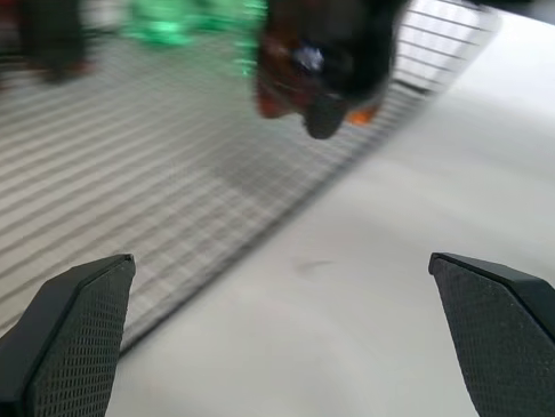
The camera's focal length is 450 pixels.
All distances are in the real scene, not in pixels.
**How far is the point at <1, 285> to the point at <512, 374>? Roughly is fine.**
About 0.20 metres

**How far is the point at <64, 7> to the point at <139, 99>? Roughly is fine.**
About 0.08 metres

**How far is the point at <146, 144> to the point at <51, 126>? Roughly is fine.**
About 0.06 metres

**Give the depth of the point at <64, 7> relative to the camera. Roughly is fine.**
About 0.28 metres

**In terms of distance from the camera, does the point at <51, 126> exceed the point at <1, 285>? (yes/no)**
Yes

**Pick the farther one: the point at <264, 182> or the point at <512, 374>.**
The point at <264, 182>

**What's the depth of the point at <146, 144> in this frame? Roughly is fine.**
About 0.28 metres

